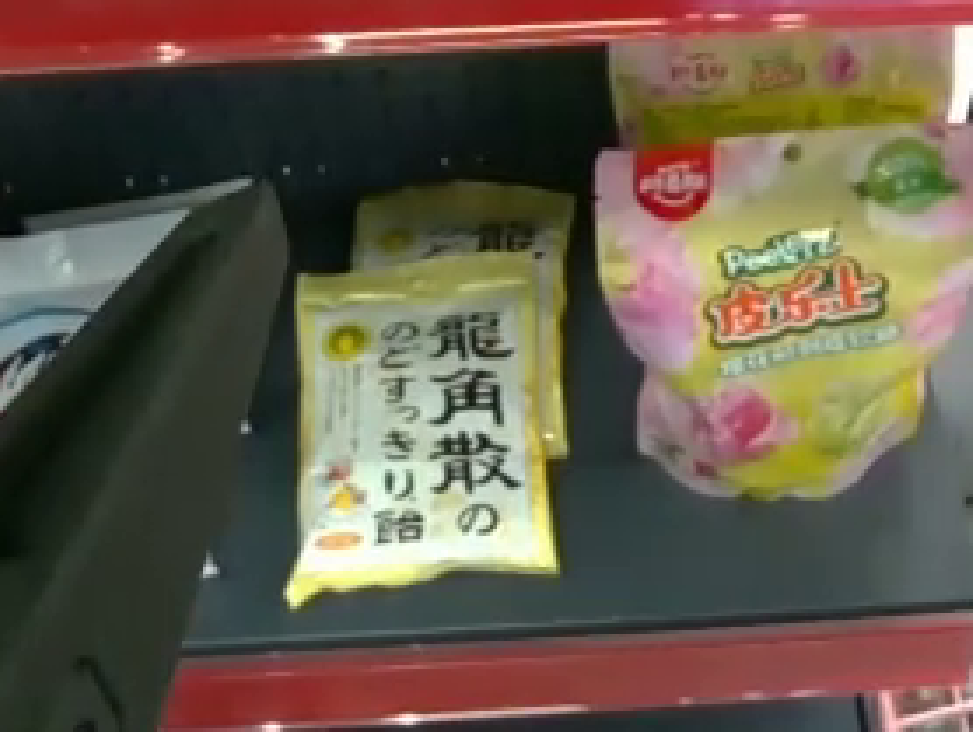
the yellow pouch near (x=425, y=495) width across ... 11.8 cm
the yellow pouch near (x=425, y=495) distance to camera ... 56.8 cm
